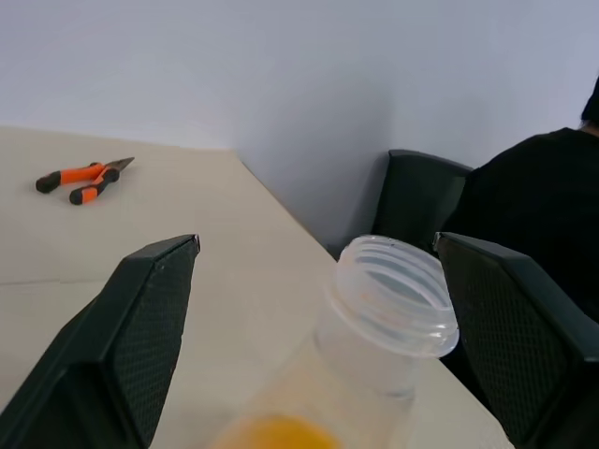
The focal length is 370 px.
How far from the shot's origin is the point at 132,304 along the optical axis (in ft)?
0.208

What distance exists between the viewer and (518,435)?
0.219 feet

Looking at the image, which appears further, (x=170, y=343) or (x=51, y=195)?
(x=51, y=195)

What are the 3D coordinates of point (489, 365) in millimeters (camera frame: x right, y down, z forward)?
(40, 29, 75)

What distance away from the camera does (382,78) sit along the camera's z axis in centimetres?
86.7

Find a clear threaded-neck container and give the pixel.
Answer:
(388, 310)

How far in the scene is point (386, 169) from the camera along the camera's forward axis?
3.305 ft

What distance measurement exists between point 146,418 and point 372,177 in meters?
0.982

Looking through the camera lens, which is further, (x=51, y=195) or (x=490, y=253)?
(x=51, y=195)

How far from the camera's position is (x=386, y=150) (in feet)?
3.195

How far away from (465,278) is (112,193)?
523mm

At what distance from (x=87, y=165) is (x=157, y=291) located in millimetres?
579

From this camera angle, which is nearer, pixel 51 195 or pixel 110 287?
pixel 110 287

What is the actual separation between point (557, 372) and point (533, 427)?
0.042 feet

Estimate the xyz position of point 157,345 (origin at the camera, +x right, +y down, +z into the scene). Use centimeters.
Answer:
(-2.6, 2.4, 7.2)

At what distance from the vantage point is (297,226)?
2.003ft

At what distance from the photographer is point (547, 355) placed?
0.060 meters

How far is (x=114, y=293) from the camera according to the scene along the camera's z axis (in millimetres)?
65
